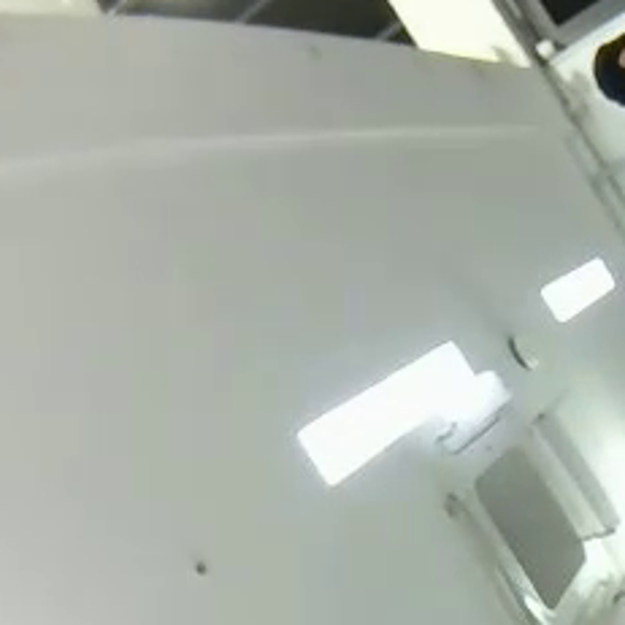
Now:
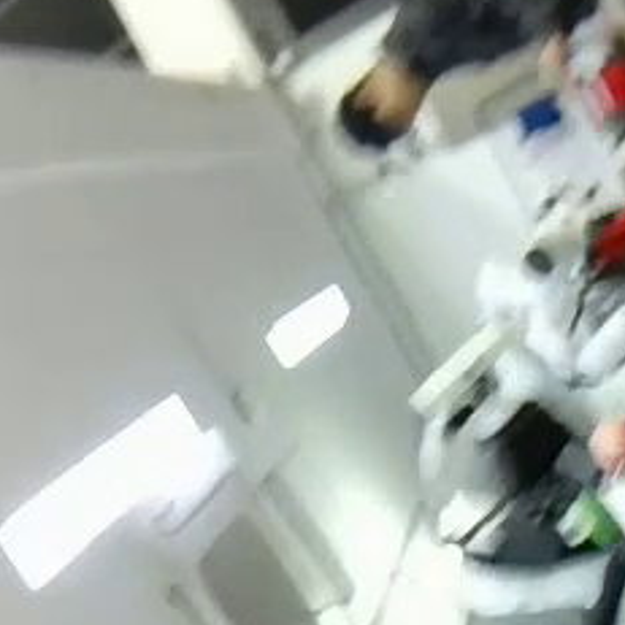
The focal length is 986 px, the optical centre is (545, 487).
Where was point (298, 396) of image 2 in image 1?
[570, 347]
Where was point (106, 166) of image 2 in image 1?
[388, 132]
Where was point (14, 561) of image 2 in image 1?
[313, 457]
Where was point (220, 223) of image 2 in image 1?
[494, 188]
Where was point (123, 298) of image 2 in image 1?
[407, 249]
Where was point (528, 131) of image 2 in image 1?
out of view
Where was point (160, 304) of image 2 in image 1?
[441, 256]
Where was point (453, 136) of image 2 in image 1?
out of view
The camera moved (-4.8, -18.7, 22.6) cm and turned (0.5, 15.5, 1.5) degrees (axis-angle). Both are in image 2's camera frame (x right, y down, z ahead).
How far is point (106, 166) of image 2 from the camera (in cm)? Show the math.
Same point in image 1: (388, 132)
Lens distortion: too large to triangulate
Depth ~ 327.7 cm
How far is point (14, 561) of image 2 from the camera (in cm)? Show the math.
Same point in image 1: (313, 457)
Lens distortion: too large to triangulate
Depth ~ 205.7 cm
